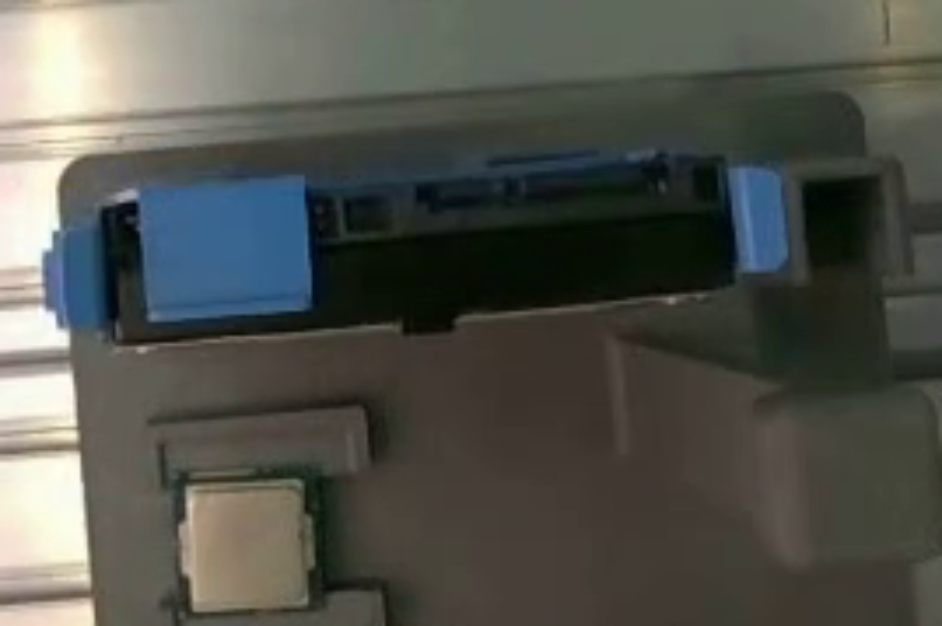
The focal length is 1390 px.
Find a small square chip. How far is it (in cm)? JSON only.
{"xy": [243, 540], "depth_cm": 35.1}
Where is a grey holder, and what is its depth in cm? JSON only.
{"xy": [586, 501], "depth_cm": 36.7}
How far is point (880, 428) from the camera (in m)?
0.231
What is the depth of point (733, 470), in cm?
25.7
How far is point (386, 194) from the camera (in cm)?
22.2
